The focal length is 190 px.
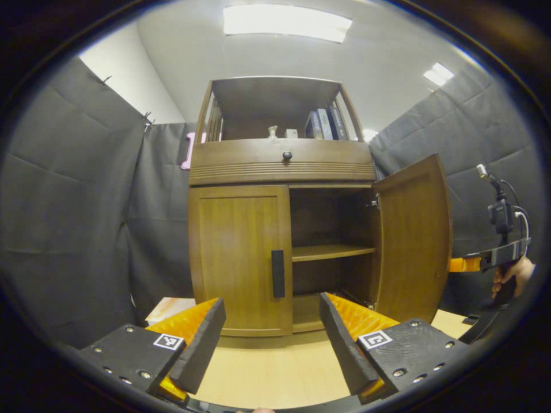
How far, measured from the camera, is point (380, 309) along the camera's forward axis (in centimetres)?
41.6

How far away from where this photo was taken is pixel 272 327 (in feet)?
1.394

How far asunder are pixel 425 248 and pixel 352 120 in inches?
22.47

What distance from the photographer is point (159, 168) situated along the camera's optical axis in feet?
2.983

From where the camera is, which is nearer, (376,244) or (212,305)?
(212,305)

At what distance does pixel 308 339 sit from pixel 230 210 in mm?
570

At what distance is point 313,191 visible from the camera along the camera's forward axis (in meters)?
0.562

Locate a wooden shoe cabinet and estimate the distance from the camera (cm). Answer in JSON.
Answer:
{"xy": [282, 167], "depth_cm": 49.1}

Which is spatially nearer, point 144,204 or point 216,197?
point 216,197

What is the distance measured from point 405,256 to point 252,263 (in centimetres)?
39.9

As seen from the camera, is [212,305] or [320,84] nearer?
[212,305]

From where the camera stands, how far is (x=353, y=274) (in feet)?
2.069

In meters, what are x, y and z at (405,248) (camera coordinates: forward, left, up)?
(0.376, -0.332, -0.119)

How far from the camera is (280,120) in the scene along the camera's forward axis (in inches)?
35.43

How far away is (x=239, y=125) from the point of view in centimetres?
86.5

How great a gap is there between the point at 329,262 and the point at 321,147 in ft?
1.964

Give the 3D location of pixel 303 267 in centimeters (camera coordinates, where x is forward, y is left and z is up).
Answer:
(79.5, -13.1, -31.8)

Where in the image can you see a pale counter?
(270, 367)

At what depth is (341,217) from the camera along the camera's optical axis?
77.5cm
